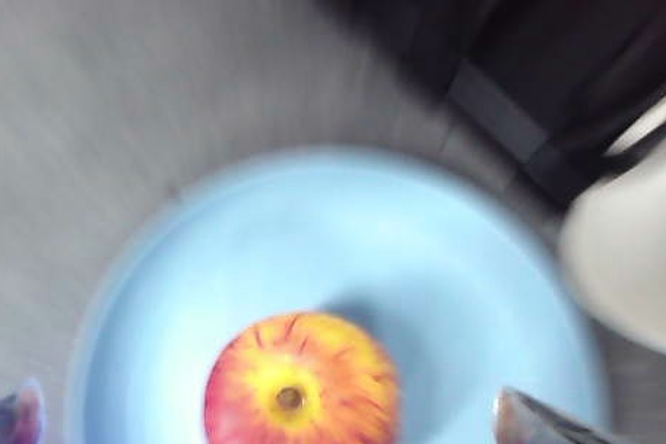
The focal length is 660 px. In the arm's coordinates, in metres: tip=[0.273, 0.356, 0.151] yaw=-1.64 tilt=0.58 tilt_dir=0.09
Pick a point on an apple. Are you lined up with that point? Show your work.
Apple: pixel (301, 405)
Where the gripper would land: (294, 407)
Offset right in the picture: about 0.002 m
Offset up in the picture: about 0.000 m
Picture right, in the arm's axes = (cos(yaw), sin(yaw)) = (cos(-1.64), sin(-1.64)) = (-0.069, -0.998)
Picture up, in the arm's axes = (-sin(yaw), cos(yaw)) = (0.998, -0.069)
Move = offset right * picture right + offset up * picture up = 0.002 * (-0.069, -0.998) + 0.000 * (0.998, -0.069) = (0.000, -0.002) m
Goal = tip + move = (0.273, 0.356) + (0.000, -0.002) = (0.273, 0.354) m
Length of the move = sqrt(0.000^2 + (-0.002)^2) = 0.002 m
Lined up (within 0.02 m)? 0.002 < 0.02, so yes
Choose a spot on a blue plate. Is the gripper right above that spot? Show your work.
Blue plate: pixel (373, 237)
Where the gripper would land: (294, 407)
Offset right in the picture: about 0.028 m
Offset up in the picture: about 0.070 m
Picture right, in the arm's axes = (cos(yaw), sin(yaw)) = (cos(-1.64), sin(-1.64)) = (-0.069, -0.998)
Picture up, in the arm's axes = (-sin(yaw), cos(yaw)) = (0.998, -0.069)
Move = offset right * picture right + offset up * picture up = 0.028 * (-0.069, -0.998) + 0.070 * (0.998, -0.069) = (0.068, -0.033) m
Goal = tip + move = (0.273, 0.356) + (0.068, -0.033) = (0.341, 0.323) m
Length of the move = sqrt(0.068^2 + (-0.033)^2) = 0.076 m
Lined up (within 0.02 m)? 0.076 >= 0.02, so no
